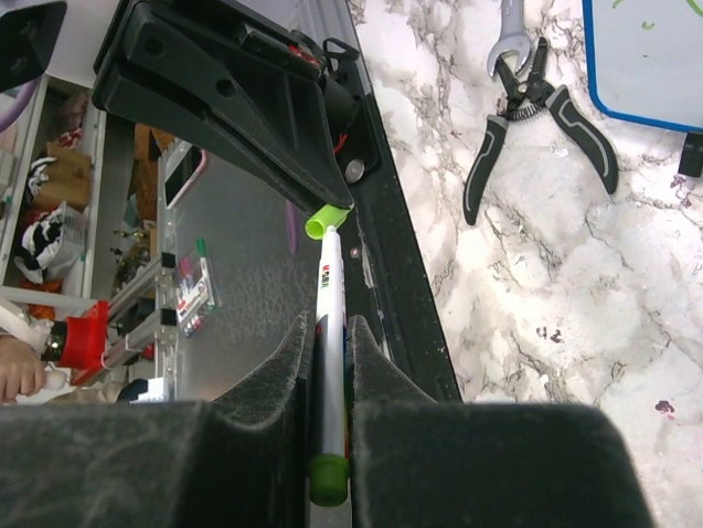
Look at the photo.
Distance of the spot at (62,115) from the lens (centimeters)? Maybe 261.3 cm.
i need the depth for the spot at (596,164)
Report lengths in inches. Looks like 12.8 in.
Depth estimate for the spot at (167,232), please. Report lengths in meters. Its depth is about 0.879 m.
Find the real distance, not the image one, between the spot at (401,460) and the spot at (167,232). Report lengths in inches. Just about 36.6 in.
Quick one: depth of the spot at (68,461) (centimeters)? Estimated at 3.2 cm.
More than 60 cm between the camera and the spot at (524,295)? No
